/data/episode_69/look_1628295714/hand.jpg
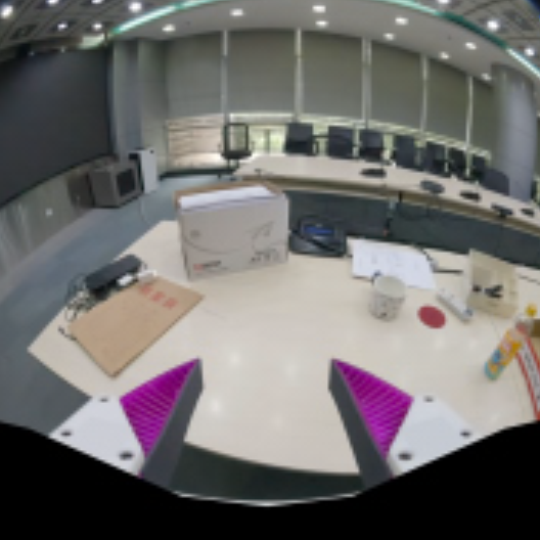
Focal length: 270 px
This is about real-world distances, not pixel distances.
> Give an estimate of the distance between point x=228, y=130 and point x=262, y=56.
~5.6 feet
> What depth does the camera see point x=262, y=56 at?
~12.9 feet
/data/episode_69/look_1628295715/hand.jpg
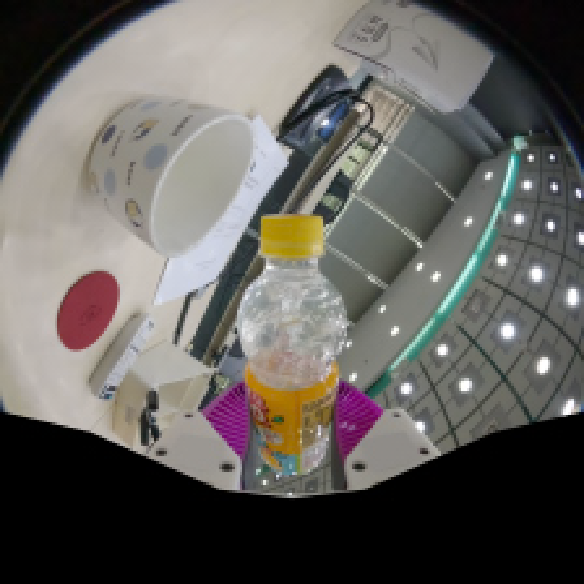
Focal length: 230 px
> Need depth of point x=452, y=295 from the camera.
~9.6 feet
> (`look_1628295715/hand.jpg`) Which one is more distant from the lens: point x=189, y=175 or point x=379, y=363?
point x=379, y=363
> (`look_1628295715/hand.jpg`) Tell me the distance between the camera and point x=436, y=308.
~10.0 feet
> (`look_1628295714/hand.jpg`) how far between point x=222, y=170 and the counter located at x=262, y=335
~16.3 feet
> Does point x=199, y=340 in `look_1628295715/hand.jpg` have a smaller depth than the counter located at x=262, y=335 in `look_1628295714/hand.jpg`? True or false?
false
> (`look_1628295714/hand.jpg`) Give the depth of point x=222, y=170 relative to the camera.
~16.4 feet
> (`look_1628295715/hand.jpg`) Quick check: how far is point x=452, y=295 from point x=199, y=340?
~11.7 feet
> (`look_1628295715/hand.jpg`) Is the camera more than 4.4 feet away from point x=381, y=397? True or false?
true
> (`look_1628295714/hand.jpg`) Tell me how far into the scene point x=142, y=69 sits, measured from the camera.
~10.4 feet
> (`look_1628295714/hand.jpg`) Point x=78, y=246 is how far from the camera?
~8.5 feet
